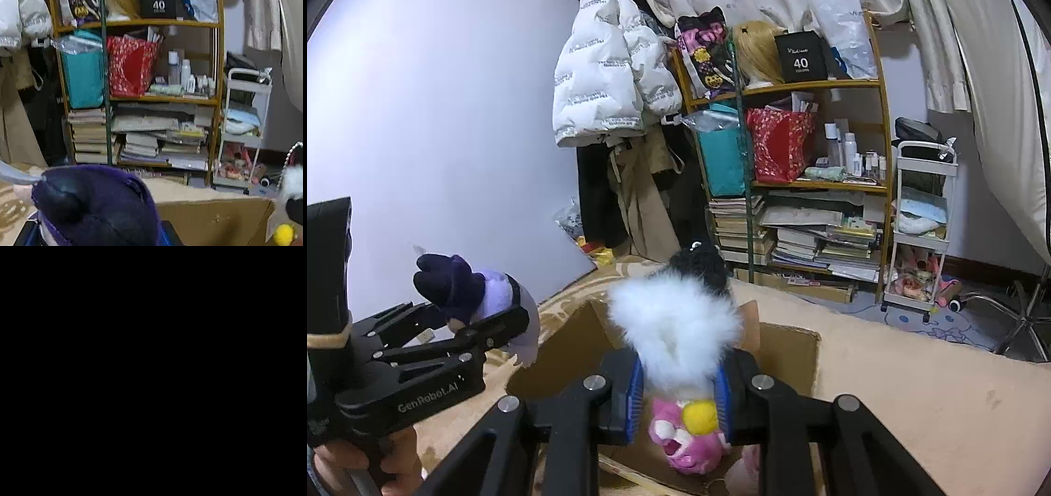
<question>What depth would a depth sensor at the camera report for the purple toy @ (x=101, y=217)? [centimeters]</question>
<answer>6.9 cm.</answer>
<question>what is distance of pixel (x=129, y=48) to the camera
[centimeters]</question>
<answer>93.0 cm.</answer>
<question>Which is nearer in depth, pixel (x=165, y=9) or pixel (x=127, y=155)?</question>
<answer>Pixel (x=165, y=9).</answer>
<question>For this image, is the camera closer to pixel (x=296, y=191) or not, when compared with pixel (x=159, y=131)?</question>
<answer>Yes.</answer>
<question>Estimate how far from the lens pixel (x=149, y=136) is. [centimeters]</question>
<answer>110.0 cm.</answer>
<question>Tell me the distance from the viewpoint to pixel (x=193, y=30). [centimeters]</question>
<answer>114.3 cm.</answer>
